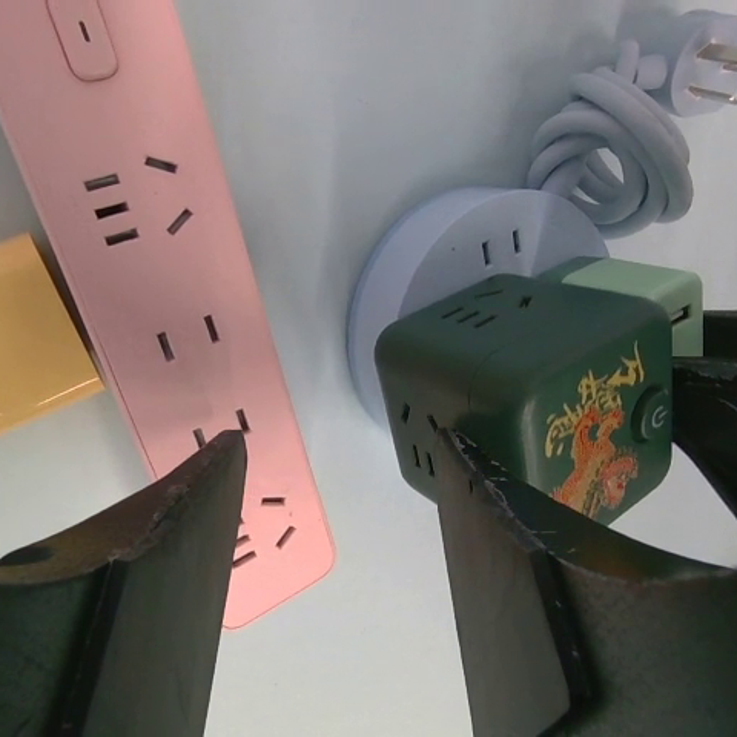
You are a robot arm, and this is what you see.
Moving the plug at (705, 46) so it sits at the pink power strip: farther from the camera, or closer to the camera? Closer.
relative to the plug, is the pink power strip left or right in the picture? Left.
